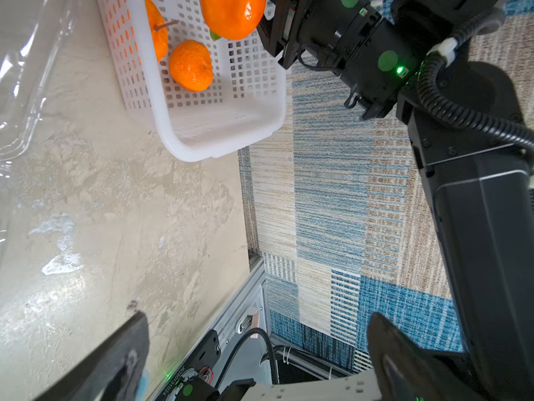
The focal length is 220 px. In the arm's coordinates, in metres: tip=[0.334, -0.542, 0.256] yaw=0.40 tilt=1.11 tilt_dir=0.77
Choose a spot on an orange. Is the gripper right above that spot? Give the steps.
Orange: at (233, 17)
Where the gripper would land: (35, 236)
Error right in the image: about 0.116 m
Error up in the image: about 0.191 m
Image right, in the arm's axes = (cos(yaw), sin(yaw)) = (cos(0.40), sin(0.40)) = (0.921, 0.389)
Image up, in the arm's axes = (-sin(yaw), cos(yaw)) = (-0.389, 0.921)
Move = error right * image right + error up * image up = 0.116 * (0.921, 0.389) + 0.191 * (-0.389, 0.921) = (0.033, 0.221) m
New position = tip + move = (0.334, -0.542) + (0.033, 0.221) = (0.367, -0.321) m
Distance to move = sqrt(0.033^2 + 0.221^2) = 0.223 m
Lined up (within 0.02 m)? 0.223 >= 0.02, so no
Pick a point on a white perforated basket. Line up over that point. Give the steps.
White perforated basket: at (248, 95)
Where the gripper would land: (35, 236)
Error right in the image: about 0.279 m
Error up in the image: about 0.171 m
Image right, in the arm's axes = (cos(yaw), sin(yaw)) = (cos(0.40), sin(0.40)) = (0.921, 0.389)
Image up, in the arm's axes = (-sin(yaw), cos(yaw)) = (-0.389, 0.921)
Move = error right * image right + error up * image up = 0.279 * (0.921, 0.389) + 0.171 * (-0.389, 0.921) = (0.190, 0.266) m
New position = tip + move = (0.334, -0.542) + (0.190, 0.266) = (0.524, -0.276) m
Distance to move = sqrt(0.190^2 + 0.266^2) = 0.327 m
Lined up before the move (within 0.02 m)? 0.327 >= 0.02, so no
